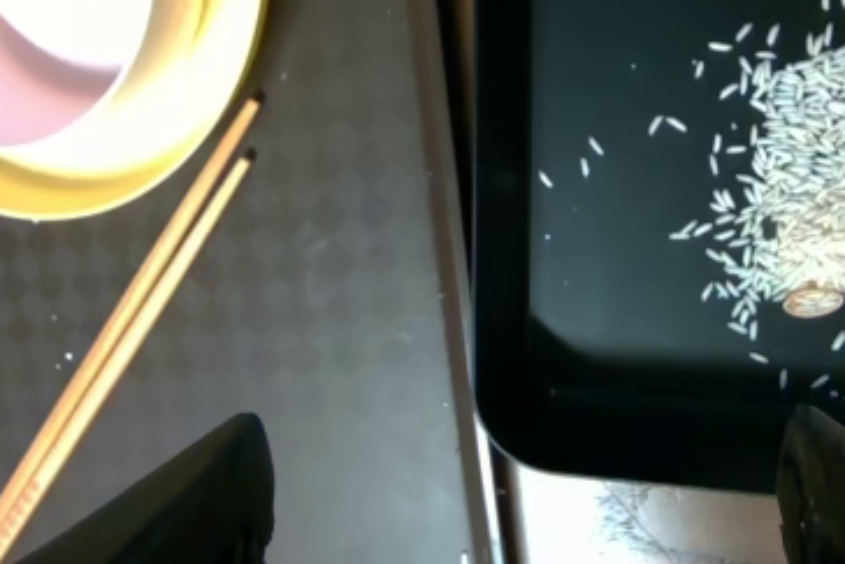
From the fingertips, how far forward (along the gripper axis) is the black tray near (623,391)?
~13.8 cm
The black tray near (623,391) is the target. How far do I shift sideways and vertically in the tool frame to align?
right by 3.8 cm and down by 9.6 cm
